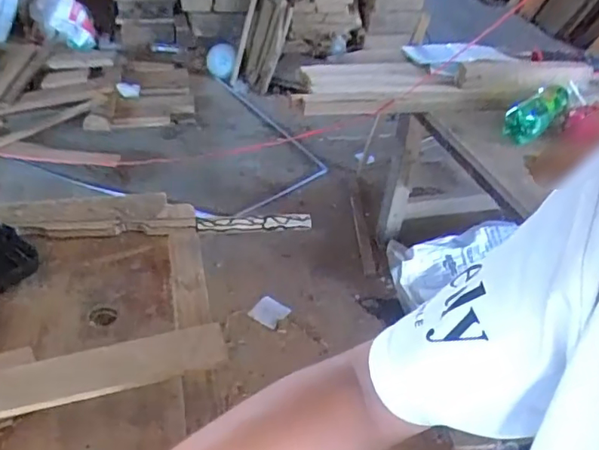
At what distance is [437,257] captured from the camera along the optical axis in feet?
5.804

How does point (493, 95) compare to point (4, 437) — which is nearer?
point (4, 437)

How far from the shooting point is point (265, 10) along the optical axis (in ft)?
8.910

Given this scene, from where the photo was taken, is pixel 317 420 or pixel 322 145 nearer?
pixel 317 420

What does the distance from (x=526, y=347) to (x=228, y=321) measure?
140.7cm

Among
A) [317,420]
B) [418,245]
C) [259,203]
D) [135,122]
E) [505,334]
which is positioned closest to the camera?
[505,334]

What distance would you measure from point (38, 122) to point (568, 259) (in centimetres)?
241.6

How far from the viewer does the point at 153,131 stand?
7.799ft

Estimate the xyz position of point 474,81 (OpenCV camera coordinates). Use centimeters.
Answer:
(46.6, -38.4, 148.5)

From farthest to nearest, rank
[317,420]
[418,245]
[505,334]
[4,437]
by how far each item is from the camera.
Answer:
[418,245] → [4,437] → [317,420] → [505,334]

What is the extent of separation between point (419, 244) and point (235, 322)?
2.049 feet

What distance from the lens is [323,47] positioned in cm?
275.7

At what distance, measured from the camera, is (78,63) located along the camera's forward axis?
2.670 meters

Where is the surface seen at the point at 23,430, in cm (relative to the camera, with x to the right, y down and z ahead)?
(-19.6, 14.6, 39.4)

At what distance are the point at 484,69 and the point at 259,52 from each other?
1504mm

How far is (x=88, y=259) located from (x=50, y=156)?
1.678m

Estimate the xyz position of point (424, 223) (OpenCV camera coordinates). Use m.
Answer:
(0.428, -0.006, 1.907)

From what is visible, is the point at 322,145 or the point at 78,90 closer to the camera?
the point at 322,145

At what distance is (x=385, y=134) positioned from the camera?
2.230m

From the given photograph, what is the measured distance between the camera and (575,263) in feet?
0.866

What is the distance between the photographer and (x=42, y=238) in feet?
1.801

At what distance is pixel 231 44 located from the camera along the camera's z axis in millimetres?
2767

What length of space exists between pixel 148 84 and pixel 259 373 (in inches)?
70.48
